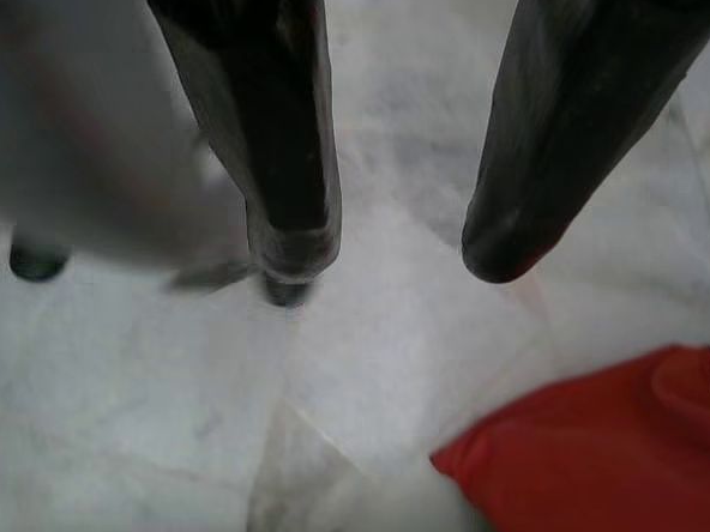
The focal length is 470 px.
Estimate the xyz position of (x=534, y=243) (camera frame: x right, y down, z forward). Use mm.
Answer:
(32, -4, 83)

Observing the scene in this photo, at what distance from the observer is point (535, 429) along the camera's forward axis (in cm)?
52.2

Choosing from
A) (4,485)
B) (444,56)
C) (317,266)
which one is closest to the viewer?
(317,266)

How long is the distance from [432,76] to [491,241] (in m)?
0.643

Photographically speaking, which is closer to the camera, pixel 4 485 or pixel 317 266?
pixel 317 266

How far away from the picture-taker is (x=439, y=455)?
0.594 m

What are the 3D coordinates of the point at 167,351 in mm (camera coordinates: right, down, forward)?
(-235, 108, 593)

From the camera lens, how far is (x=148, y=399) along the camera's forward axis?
0.585m

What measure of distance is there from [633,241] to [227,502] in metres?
0.649

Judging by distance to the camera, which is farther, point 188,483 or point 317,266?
point 188,483

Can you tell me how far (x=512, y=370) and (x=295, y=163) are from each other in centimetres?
61.6

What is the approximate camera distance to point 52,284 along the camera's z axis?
0.592 m

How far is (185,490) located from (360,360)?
265mm

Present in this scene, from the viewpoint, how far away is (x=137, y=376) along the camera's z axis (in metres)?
0.587

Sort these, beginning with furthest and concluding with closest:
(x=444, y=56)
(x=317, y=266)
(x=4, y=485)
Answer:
(x=444, y=56) > (x=4, y=485) > (x=317, y=266)

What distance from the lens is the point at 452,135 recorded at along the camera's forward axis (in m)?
0.654

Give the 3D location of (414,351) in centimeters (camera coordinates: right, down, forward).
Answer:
(7.7, 11.2, 61.4)

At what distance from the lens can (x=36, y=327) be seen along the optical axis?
23.04 inches

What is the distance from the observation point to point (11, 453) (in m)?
0.566

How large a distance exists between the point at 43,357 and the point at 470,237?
2.119ft

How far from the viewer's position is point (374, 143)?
2.116 ft

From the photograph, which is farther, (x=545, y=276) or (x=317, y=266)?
(x=545, y=276)

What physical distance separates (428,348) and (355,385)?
106 millimetres
